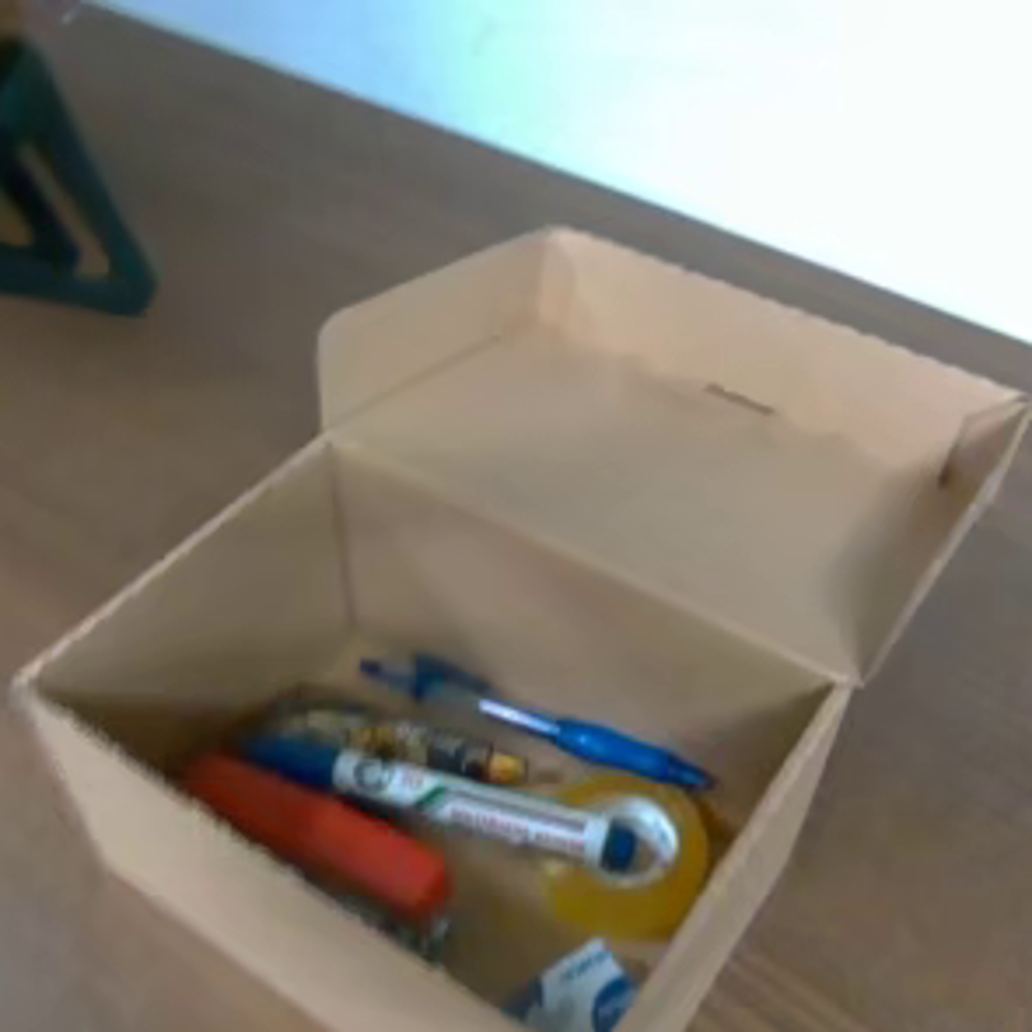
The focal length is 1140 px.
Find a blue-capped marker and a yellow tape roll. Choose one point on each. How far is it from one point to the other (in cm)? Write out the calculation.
Blue-capped marker: pixel (505, 816), depth ~ 36.1 cm
Yellow tape roll: pixel (627, 907), depth ~ 36.1 cm
Offset across the image ~ 4.9 cm
Depth offset = 36.1 - 36.1 = 0.0 cm
Straight-line distance = sqrt(offset across the image**2 + depth offset**2) = sqrt(4.9**2 + 0.0**2) = 4.9 cm
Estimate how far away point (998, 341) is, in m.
0.58
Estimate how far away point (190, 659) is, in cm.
37.3
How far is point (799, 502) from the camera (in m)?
0.38
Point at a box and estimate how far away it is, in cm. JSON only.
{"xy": [634, 491], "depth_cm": 37.4}
